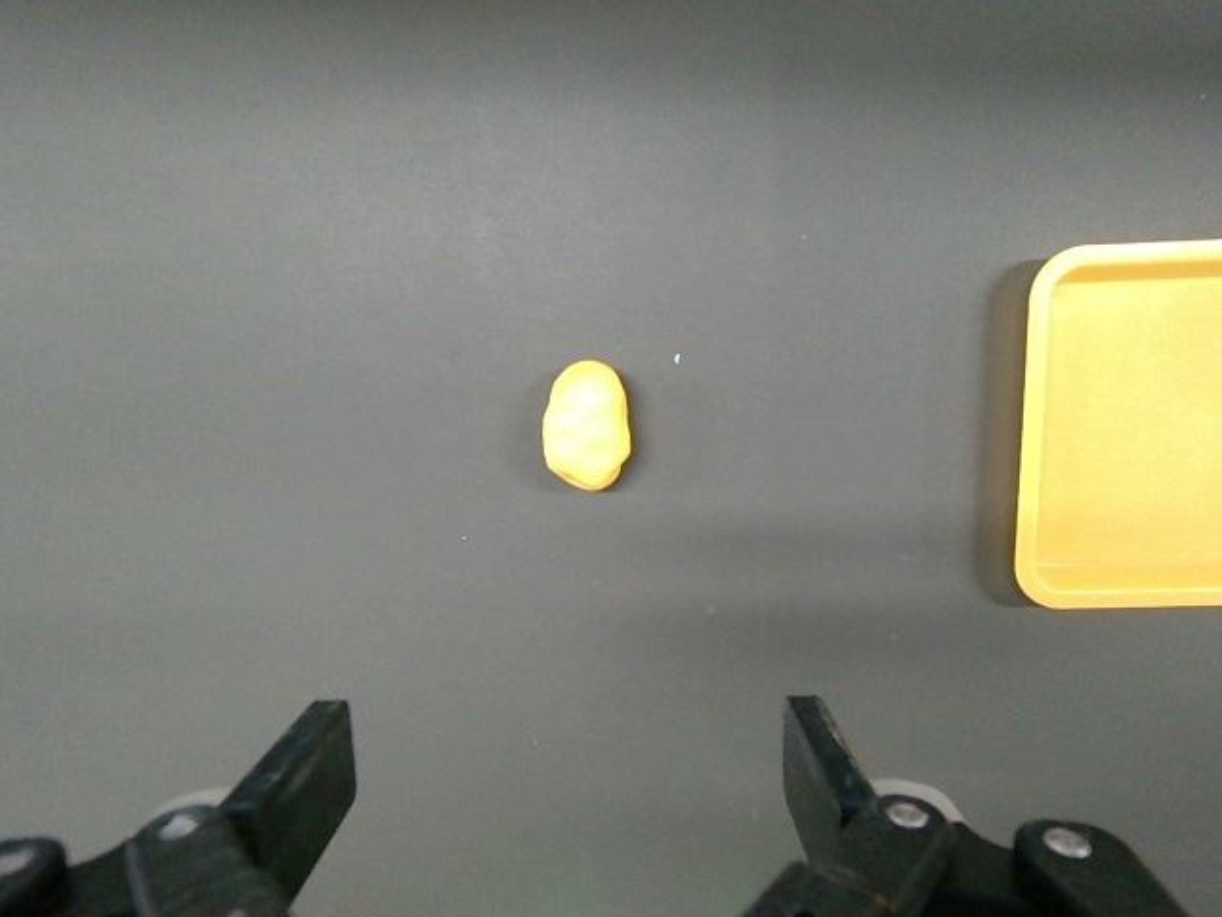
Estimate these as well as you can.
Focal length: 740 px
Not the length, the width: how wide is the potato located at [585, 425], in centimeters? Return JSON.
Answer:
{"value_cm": 6.5}
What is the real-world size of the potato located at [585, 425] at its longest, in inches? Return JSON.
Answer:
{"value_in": 3.7}
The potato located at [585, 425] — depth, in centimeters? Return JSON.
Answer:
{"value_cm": 51.8}
